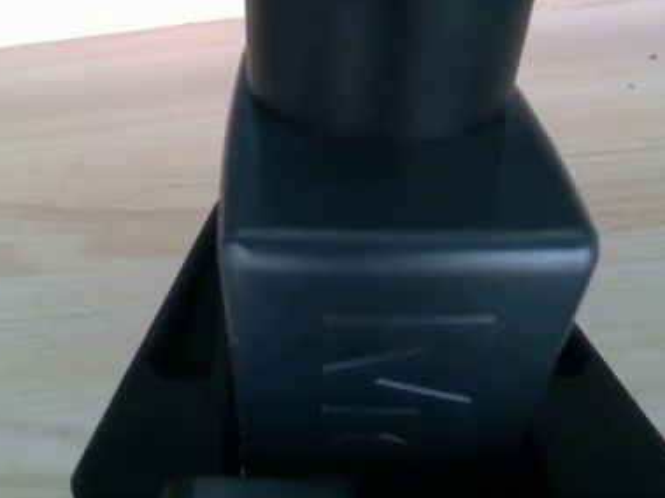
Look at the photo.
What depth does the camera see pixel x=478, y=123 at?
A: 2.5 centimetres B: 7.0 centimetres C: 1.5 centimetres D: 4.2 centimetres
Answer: B
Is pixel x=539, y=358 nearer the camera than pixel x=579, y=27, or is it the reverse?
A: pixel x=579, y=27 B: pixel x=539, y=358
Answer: B
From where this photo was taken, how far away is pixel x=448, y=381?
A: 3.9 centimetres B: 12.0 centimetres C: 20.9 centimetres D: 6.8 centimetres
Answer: D
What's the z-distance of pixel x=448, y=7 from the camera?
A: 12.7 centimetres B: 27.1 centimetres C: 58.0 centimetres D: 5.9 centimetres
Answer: D
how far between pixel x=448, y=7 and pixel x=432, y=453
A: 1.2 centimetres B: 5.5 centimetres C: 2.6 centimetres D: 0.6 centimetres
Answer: B
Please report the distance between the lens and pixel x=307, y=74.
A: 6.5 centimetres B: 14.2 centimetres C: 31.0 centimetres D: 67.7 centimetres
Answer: A
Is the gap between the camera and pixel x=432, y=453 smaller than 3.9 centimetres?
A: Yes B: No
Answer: B
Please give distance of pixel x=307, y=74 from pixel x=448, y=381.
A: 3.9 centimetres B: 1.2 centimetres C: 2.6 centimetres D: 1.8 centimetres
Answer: A
